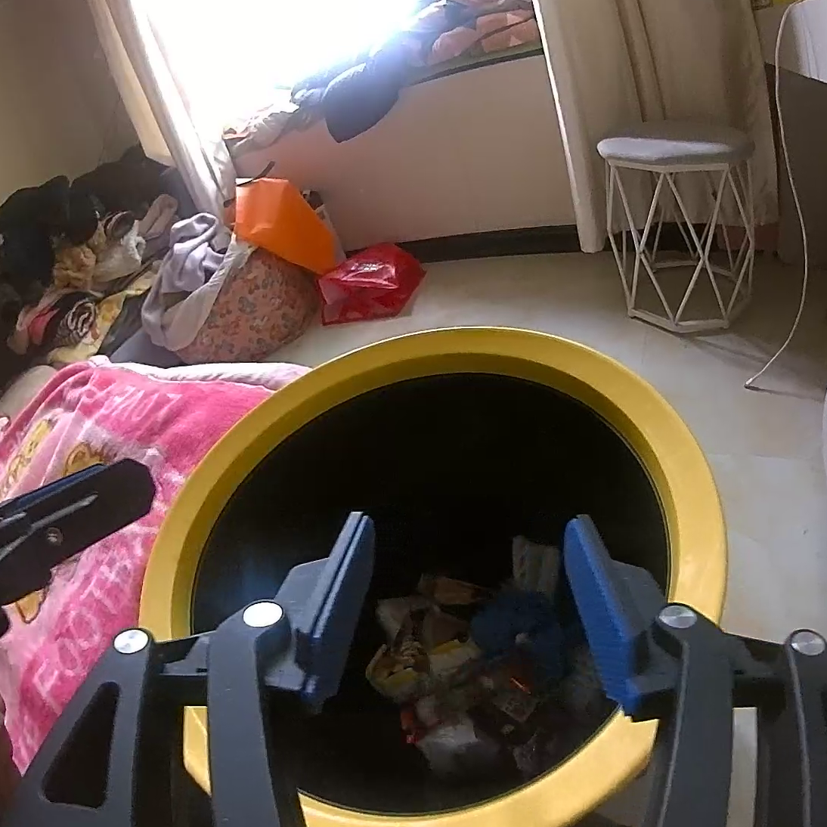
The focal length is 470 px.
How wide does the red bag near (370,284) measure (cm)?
36.8 cm
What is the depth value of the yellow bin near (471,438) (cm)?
29.1 cm
